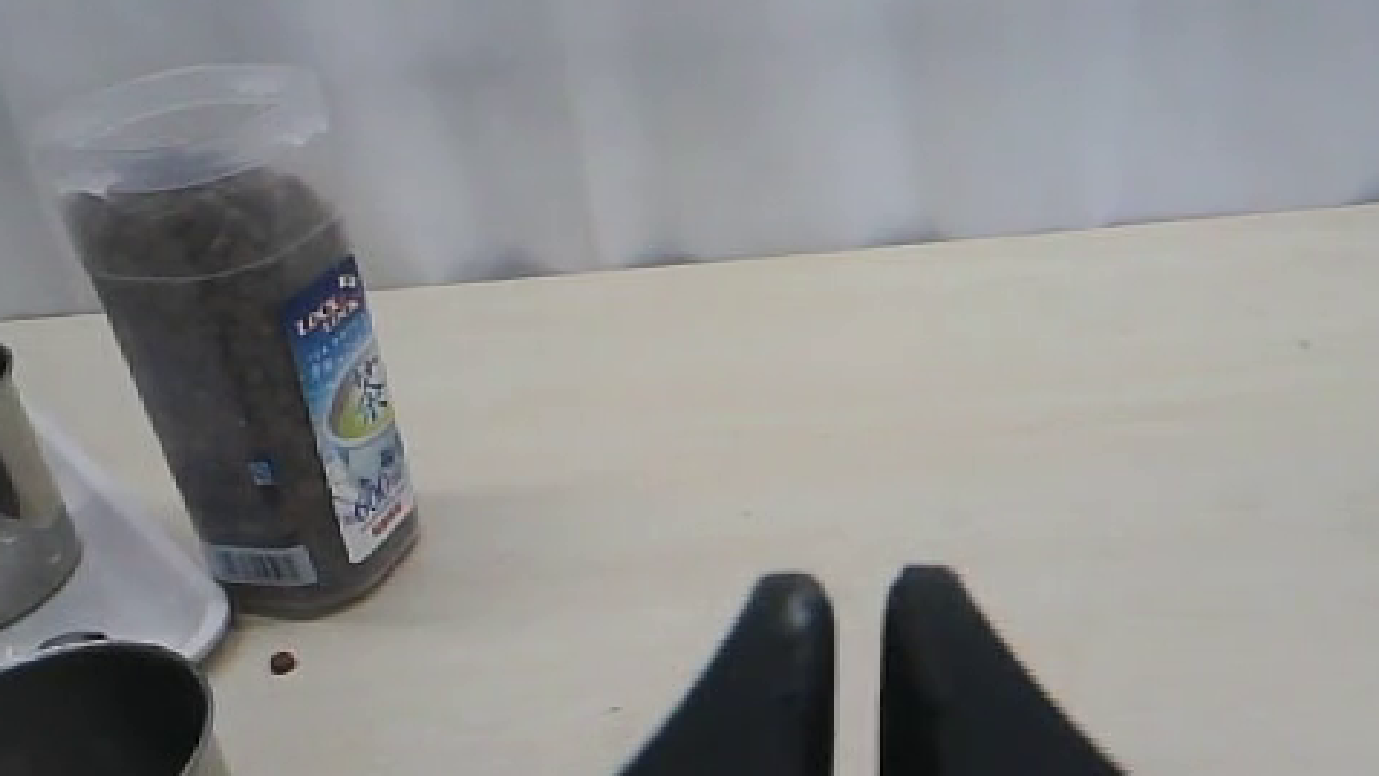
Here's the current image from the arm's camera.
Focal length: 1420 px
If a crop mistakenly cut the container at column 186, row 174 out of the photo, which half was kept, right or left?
Right.
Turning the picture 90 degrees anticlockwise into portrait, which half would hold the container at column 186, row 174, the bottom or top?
Bottom.
